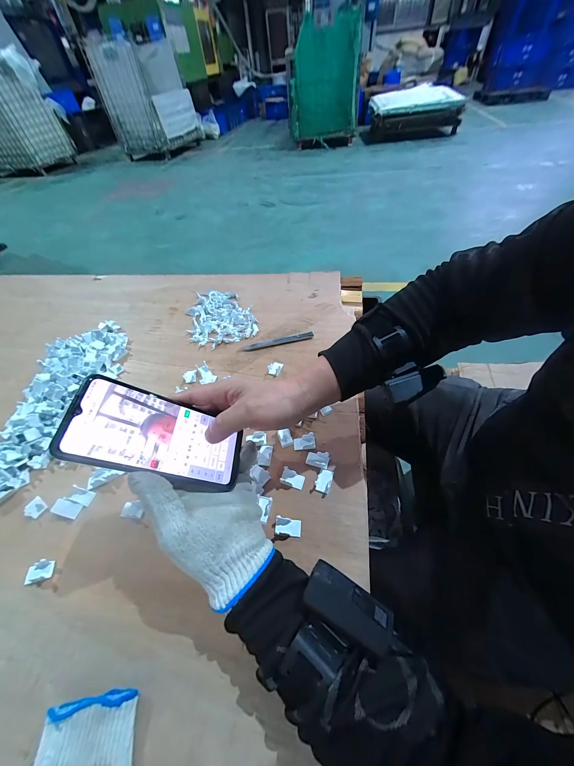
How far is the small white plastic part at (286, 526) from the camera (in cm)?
32.1
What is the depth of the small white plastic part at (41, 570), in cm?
31.6
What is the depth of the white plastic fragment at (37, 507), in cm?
36.0
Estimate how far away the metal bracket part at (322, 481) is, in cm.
35.4
